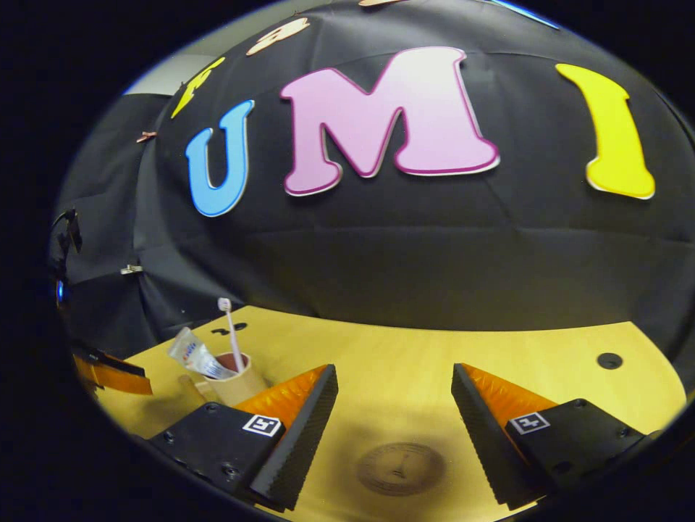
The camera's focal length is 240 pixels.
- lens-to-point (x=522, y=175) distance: 9.4 inches
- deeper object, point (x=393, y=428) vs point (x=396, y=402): point (x=396, y=402)
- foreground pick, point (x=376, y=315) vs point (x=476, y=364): point (x=476, y=364)
